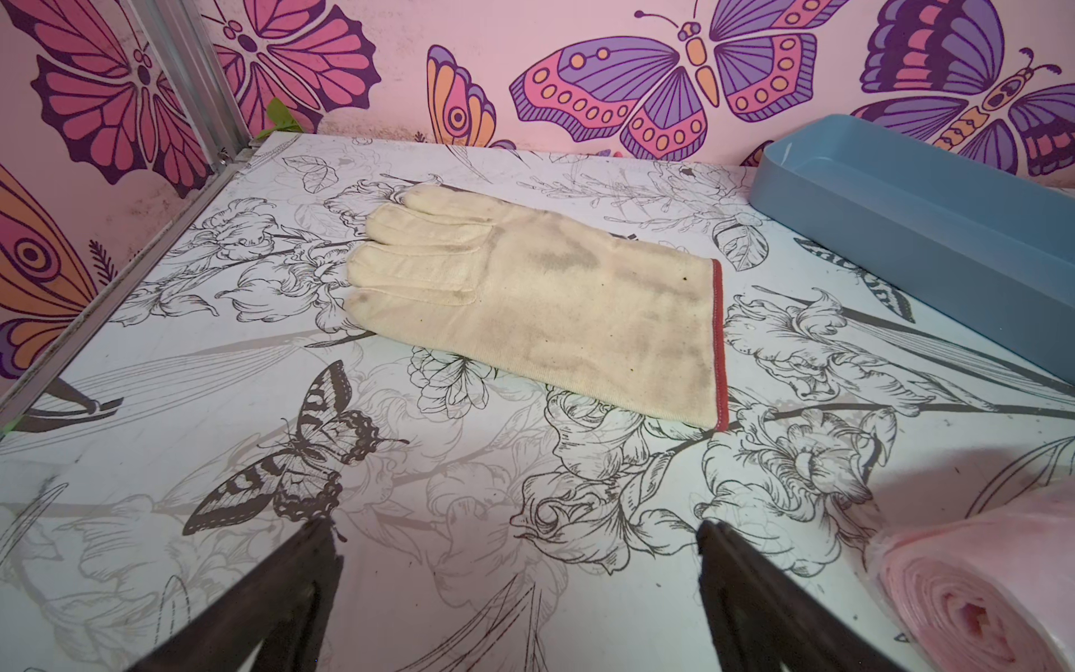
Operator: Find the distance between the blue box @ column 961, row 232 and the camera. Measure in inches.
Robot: About 13.6 inches.
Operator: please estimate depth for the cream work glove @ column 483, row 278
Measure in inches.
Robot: About 9.3 inches.
